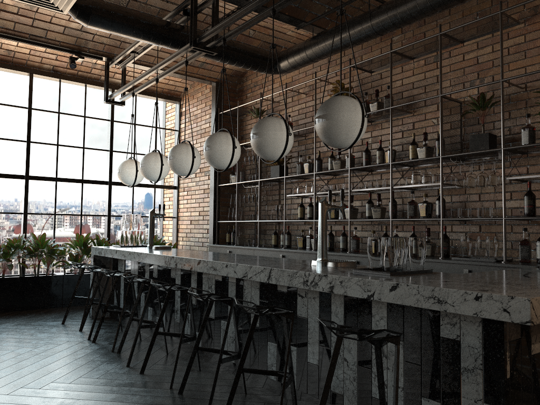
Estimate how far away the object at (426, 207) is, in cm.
457.0
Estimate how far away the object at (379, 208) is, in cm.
501.1
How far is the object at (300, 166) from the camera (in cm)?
607.8
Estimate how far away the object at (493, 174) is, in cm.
395.0
